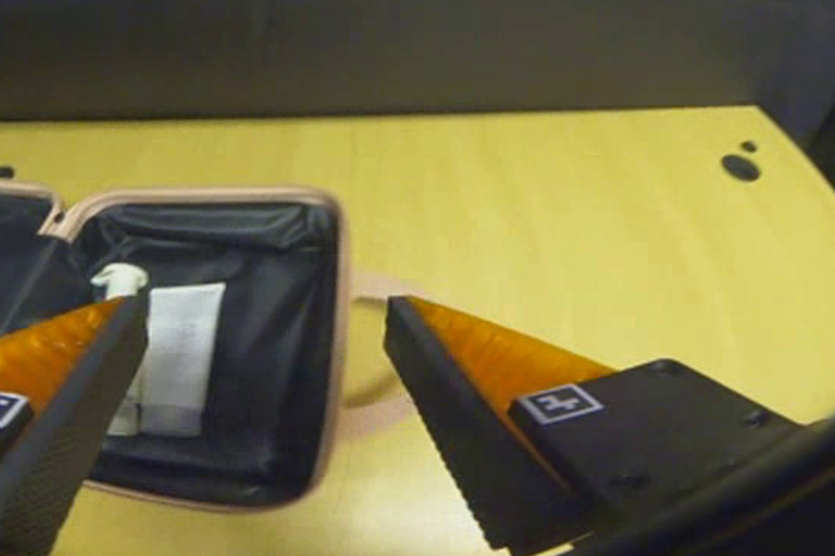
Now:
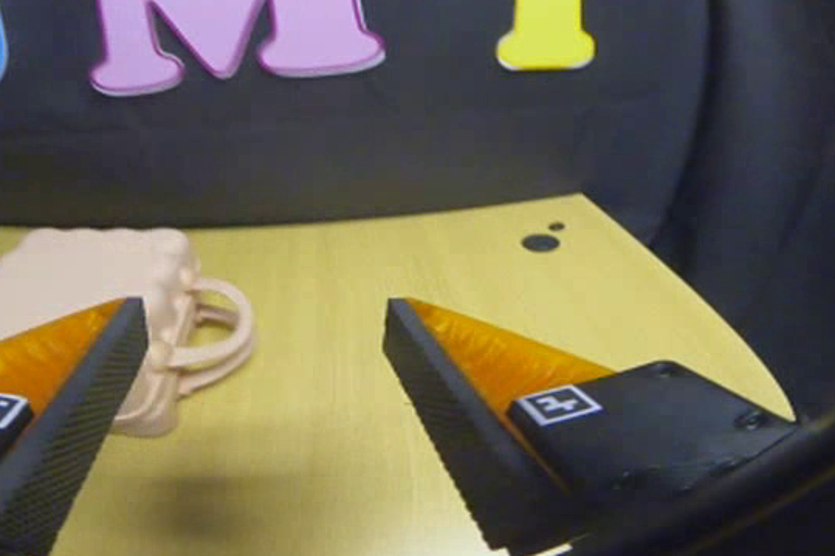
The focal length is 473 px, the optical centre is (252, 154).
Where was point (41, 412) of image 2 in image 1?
on the gripper
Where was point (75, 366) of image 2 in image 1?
on the gripper
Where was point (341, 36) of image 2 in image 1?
out of view
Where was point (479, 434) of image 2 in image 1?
on the gripper
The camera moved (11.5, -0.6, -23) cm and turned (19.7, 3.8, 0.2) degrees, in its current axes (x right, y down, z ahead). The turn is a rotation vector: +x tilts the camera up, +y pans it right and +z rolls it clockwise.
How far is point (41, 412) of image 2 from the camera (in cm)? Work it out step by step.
In image 1: it moves with the camera, so can't triangulate
Depth ≈ 7.4 cm
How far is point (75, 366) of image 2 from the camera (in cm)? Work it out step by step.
In image 1: it moves with the camera, so can't triangulate
Depth ≈ 9.7 cm
